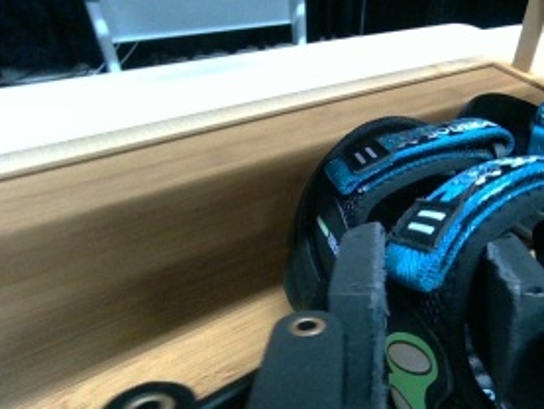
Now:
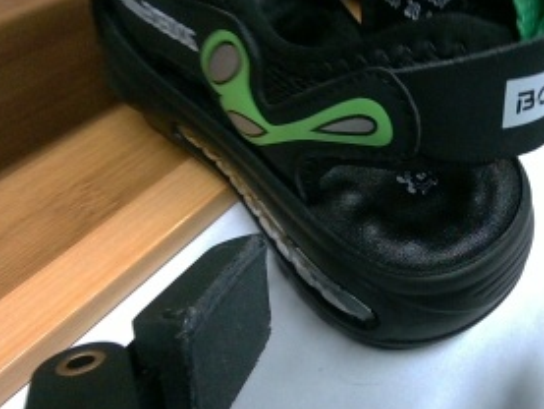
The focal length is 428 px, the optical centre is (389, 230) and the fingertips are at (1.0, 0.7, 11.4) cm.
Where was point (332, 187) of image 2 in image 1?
out of view
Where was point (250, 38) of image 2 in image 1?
[448, 370]
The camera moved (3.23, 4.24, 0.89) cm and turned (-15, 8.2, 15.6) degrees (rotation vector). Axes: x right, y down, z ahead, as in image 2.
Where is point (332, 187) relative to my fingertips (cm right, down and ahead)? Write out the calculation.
In image 1: out of view, so can't triangulate
Depth ≈ 11.4 cm
Right of the camera = (x - centre x) * depth / focal length = (332 - 389) * 11.4 / 428 = -1.5 cm
Down from the camera = (y - centre y) * depth / focal length = (187 - 230) * 11.4 / 428 = -1.1 cm
From the fingertips = (right, down, depth) - fingertips = (-1.5, -1.1, 11.4) - (1.0, 0.7, 11.4) = (-2.5, -1.8, 0.0) cm
Between the fingers? maybe
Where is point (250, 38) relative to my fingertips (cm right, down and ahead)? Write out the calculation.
In image 1: (448, 370)
Lens distortion: small
With the camera's turn undone = (448, 370) rotated by (15, -8.2, -15.6) degrees = (404, 242)
Parallax in y = 242 - 38 = 204 px
Pixels from centre = 242 - 230 = 12 px
Depth = (focal length * move down - pixels from centre * move ahead) / parallax = (428 * 4.24 - 12 * 0.89) / 204 = (1814.72 - 10.68) / 204 = 1804.04 / 204 = 8.8 cm
Right of the camera = (x - centre x) * depth / focal length = (250 - 389) * 8.8 / 428 = -2.9 cm
Down from the camera = (y - centre y) * depth / focal length = (38 - 230) * 8.8 / 428 = -3.9 cm
From the fingertips = (right, down, depth) - fingertips = (-2.9, -3.9, 8.8) - (1.0, 0.7, 11.4) = (-3.9, -4.6, -2.6) cm
Between the fingers? no
